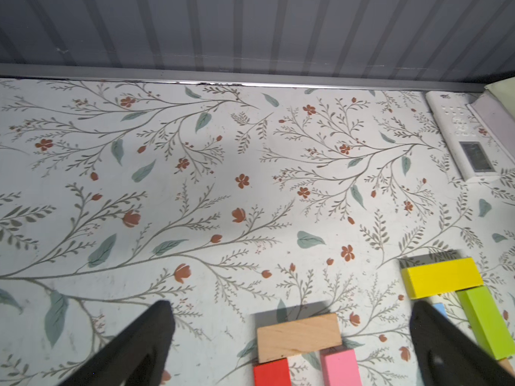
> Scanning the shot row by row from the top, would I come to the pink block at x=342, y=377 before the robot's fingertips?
No.
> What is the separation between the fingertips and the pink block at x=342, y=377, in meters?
0.173 meters.
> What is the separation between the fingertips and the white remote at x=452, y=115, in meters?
0.421 meters.
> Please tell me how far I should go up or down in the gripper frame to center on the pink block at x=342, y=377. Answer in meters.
Down: 0.158 meters.
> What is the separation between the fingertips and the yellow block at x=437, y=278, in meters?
0.249 meters.
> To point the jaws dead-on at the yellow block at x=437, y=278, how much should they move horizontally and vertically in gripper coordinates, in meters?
Right: 0.160 meters, then down: 0.137 meters.
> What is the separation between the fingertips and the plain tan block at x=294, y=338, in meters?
0.156 meters.
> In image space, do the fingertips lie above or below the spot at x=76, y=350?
Above.
